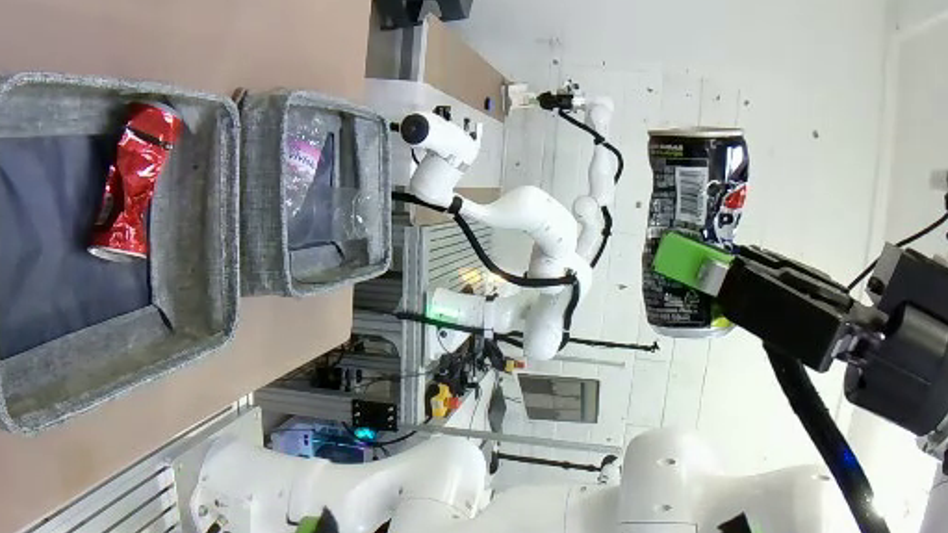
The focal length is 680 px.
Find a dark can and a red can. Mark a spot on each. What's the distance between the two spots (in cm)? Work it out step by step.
Dark can: pixel (700, 162), depth ≈ 31.5 cm
Red can: pixel (151, 132), depth ≈ 46.2 cm
Gap across the image ≈ 38.2 cm
Depth gap = 46.2 - 31.5 = 14.7 cm
Straight-line distance = √(gap across the image² + depth gap²) = √(38.2² + 14.7²) = 40.9 cm
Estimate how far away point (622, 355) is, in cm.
356.2
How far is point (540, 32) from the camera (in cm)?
338.9
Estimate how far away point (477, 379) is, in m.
2.542
